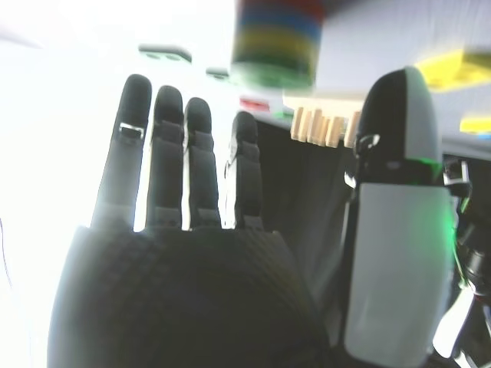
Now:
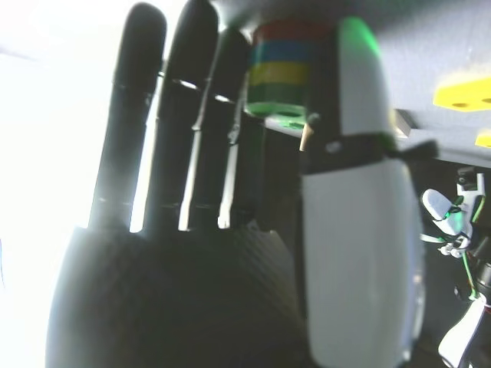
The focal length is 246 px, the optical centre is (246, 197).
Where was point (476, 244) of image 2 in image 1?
[462, 233]
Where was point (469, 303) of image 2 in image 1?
[459, 292]
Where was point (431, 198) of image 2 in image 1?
hidden
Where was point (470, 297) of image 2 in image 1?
[460, 286]
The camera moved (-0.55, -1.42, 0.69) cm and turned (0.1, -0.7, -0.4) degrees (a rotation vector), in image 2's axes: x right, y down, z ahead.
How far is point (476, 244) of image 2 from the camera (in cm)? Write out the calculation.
Same point in image 1: (462, 233)
Lens distortion: too large to triangulate
Estimated depth ≈ 39.1 cm
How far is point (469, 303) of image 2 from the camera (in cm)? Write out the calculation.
Same point in image 1: (459, 292)
Lens distortion: too large to triangulate
Estimated depth ≈ 42.7 cm
